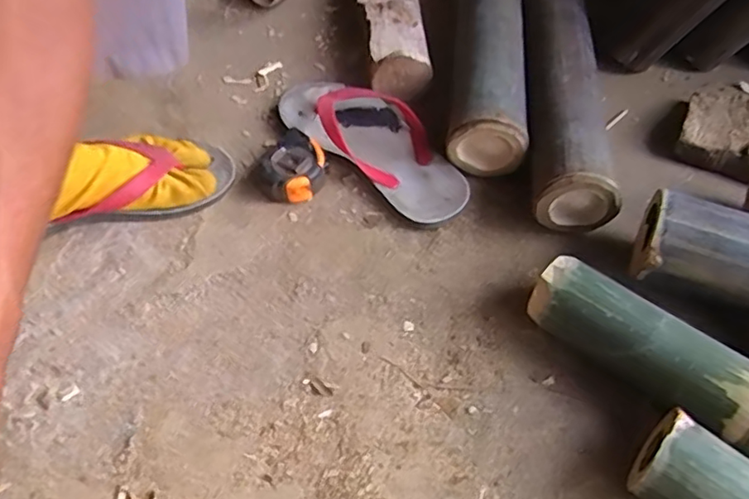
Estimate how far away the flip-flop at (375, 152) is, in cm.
60.4
